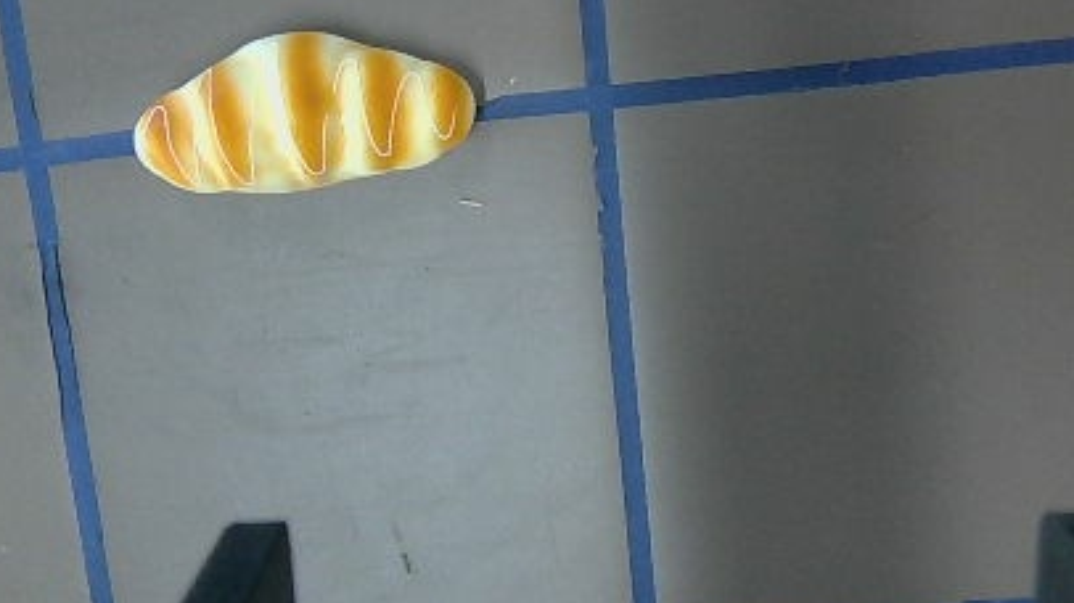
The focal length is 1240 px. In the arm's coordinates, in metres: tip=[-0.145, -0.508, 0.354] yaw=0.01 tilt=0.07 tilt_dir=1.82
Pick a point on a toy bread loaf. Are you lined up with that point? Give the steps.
Toy bread loaf: pixel (310, 117)
Spot straight below the gripper: (640, 219)
Error right in the image ~ -0.128 m
Error up in the image ~ 0.044 m
Image right, in the arm's axes = (cos(yaw), sin(yaw)) = (cos(0.01), sin(0.01)) = (1.000, 0.010)
Image up, in the arm's axes = (-sin(yaw), cos(yaw)) = (-0.010, 1.000)
Move = error right * image right + error up * image up = -0.128 * (1.000, 0.010) + 0.044 * (-0.010, 1.000) = (-0.128, 0.043) m
Goal = tip + move = (-0.145, -0.508) + (-0.128, 0.043) = (-0.273, -0.465) m
Length of the move = sqrt((-0.128)**2 + 0.043**2) = 0.135 m
Lined up (within 0.02 m)? 0.135 >= 0.02, so no
